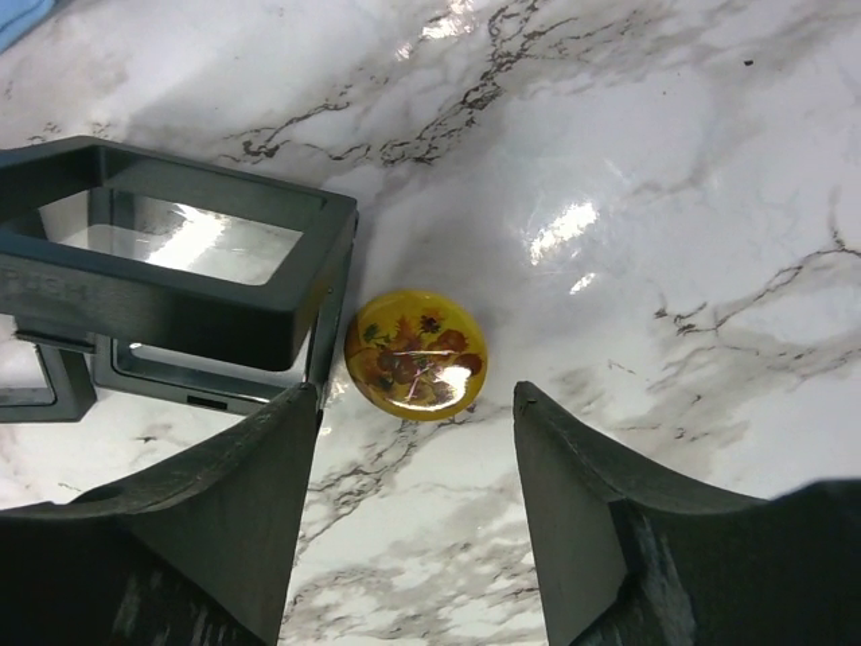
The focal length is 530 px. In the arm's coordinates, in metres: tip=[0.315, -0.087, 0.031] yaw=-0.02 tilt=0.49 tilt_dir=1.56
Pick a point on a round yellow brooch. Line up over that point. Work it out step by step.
Round yellow brooch: pixel (416, 355)
Going straight down, the gripper lands at: (414, 378)
Offset right in the image ~ 0.001 m
Offset up in the image ~ 0.007 m
Image right, in the arm's axes = (cos(yaw), sin(yaw)) = (cos(-0.02), sin(-0.02)) = (1.000, -0.020)
Image up, in the arm's axes = (-sin(yaw), cos(yaw)) = (0.020, 1.000)
Move = offset right * image right + offset up * image up = 0.001 * (1.000, -0.020) + 0.007 * (0.020, 1.000) = (0.001, 0.007) m
Goal = tip + move = (0.315, -0.087) + (0.001, 0.007) = (0.316, -0.080) m
Length of the move = sqrt(0.001**2 + 0.007**2) = 0.007 m
Already lined up (within 0.02 m)? 0.007 < 0.02, so yes
